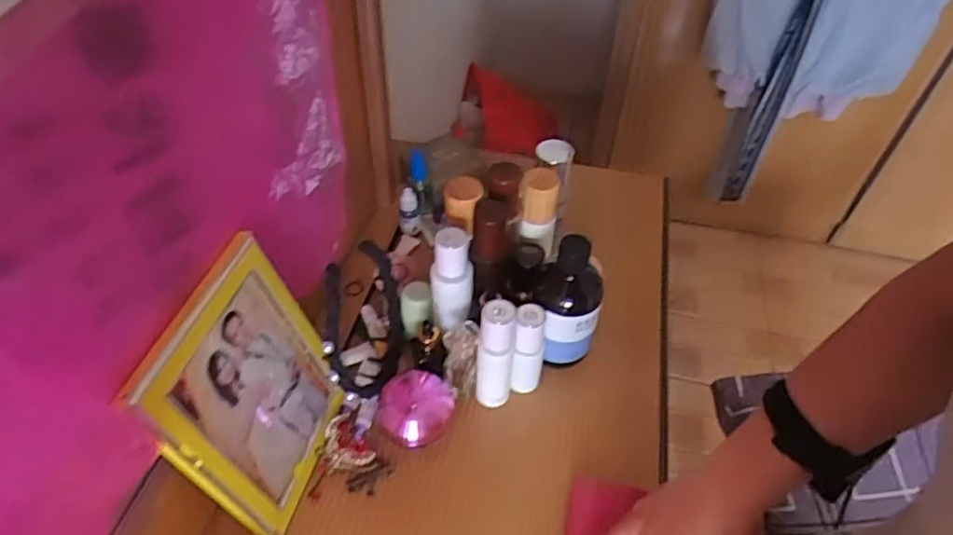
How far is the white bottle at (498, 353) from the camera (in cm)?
59.4
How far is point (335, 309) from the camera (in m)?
0.582
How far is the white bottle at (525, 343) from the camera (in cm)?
61.9
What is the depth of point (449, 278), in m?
0.596
